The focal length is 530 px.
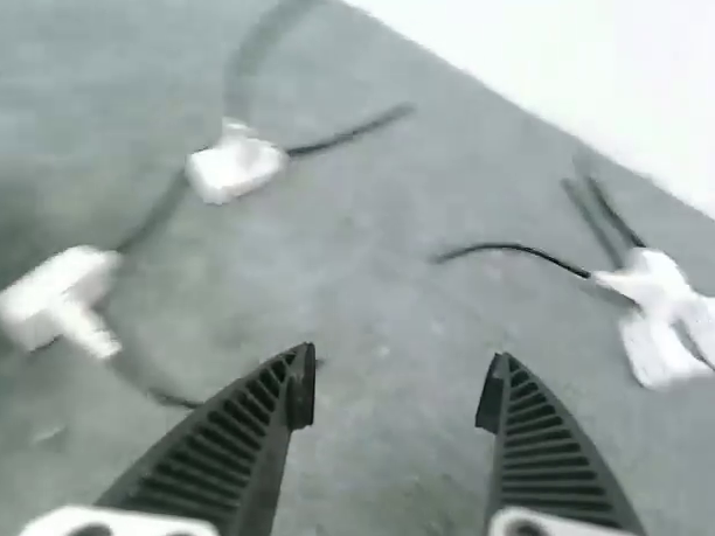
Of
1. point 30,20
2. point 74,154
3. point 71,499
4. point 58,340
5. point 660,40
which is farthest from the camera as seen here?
point 660,40

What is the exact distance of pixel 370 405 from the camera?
30.3cm

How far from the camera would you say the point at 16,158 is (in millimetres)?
313

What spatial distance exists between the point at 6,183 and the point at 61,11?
0.155 m

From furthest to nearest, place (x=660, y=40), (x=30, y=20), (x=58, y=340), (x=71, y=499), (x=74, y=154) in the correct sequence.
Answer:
(x=660, y=40), (x=30, y=20), (x=74, y=154), (x=58, y=340), (x=71, y=499)

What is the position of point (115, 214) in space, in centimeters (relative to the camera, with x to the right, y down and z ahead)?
(-14.3, -3.2, 31.5)

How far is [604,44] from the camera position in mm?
436

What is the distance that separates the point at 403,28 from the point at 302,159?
0.203 m

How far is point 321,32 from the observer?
0.455 meters

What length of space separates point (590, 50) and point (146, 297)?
0.401m

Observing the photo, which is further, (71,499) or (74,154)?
(74,154)

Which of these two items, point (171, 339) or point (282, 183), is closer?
point (171, 339)

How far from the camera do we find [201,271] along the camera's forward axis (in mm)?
312

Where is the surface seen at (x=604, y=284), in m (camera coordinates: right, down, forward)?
(0.191, 0.013, 0.407)

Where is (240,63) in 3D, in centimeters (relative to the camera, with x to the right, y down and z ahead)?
(-9.0, -15.7, 40.8)

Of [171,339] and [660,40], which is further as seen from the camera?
[660,40]

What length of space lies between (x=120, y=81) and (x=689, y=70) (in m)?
0.436

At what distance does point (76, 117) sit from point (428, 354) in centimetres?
26.9

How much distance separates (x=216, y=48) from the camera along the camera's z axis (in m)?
0.407

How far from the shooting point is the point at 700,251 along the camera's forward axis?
1.527 feet

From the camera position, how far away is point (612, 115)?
47.7cm

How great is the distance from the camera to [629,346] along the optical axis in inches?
15.09

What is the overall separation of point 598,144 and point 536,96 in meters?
0.074
